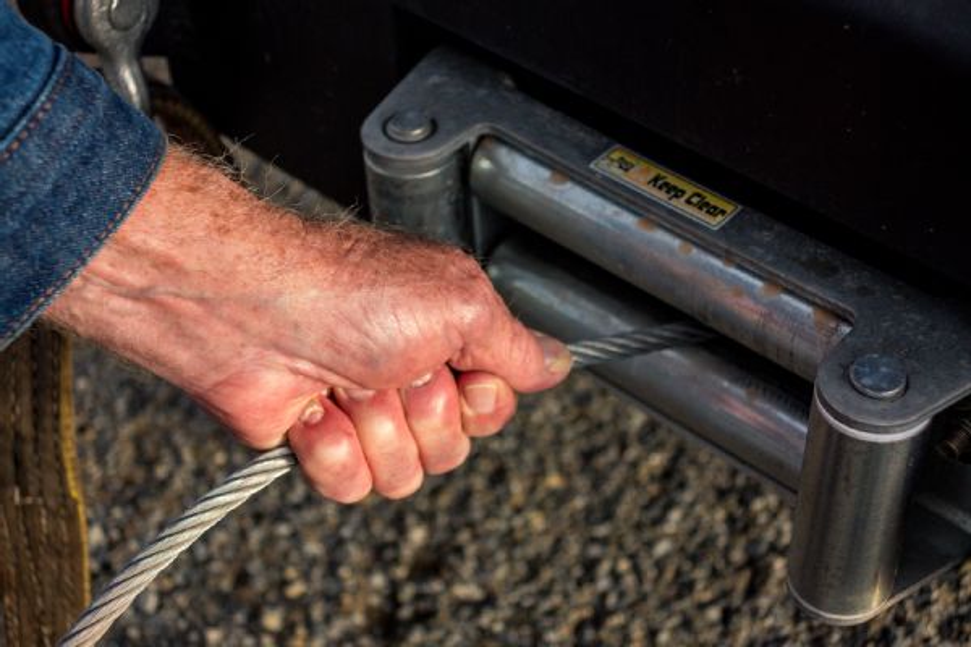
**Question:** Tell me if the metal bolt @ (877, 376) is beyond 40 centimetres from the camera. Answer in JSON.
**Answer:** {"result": true}

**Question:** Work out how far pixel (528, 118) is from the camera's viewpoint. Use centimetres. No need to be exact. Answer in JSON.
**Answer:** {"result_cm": 98}

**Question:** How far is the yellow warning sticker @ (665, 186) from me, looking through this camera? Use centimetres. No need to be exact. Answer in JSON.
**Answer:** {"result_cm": 94}

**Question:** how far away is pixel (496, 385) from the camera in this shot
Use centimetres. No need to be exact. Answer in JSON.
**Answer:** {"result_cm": 97}

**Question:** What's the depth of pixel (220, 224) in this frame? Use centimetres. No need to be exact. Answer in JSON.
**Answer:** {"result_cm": 92}

